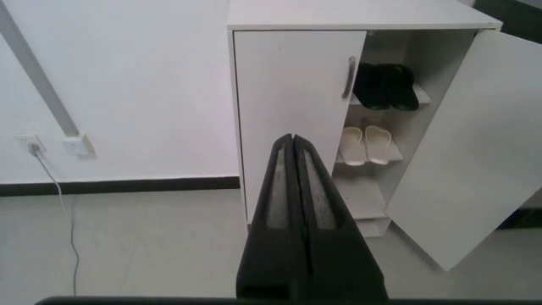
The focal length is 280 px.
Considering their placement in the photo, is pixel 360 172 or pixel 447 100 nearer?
pixel 447 100

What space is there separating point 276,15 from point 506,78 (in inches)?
18.03

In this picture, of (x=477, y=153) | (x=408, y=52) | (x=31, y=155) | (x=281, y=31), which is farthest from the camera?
(x=31, y=155)

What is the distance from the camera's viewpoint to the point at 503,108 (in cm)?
55.8

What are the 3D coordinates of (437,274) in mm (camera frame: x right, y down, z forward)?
(595, 422, 984)

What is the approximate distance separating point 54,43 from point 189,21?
1.236 feet

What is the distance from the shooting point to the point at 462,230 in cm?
72.9

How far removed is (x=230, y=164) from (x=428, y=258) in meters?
0.825

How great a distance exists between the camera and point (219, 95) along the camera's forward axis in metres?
0.897

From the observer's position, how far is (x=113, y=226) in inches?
42.38

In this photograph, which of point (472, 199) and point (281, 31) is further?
point (472, 199)

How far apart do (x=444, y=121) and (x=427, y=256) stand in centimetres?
60.0

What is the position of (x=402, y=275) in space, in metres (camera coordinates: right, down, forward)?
(0.467, 0.424, 0.976)

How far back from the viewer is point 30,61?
2.549 ft

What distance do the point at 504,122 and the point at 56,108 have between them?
3.938 feet

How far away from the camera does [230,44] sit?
1.601 feet

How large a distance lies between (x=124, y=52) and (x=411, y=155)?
0.879 meters

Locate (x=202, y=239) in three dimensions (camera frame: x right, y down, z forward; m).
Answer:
(-0.252, 0.315, 1.046)

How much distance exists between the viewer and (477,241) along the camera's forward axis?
0.705m

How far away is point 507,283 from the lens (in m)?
0.980

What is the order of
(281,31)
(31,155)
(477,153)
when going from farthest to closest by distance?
(31,155)
(477,153)
(281,31)

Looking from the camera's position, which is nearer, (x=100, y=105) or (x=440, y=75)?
(x=440, y=75)

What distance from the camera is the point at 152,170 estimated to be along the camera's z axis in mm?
1114
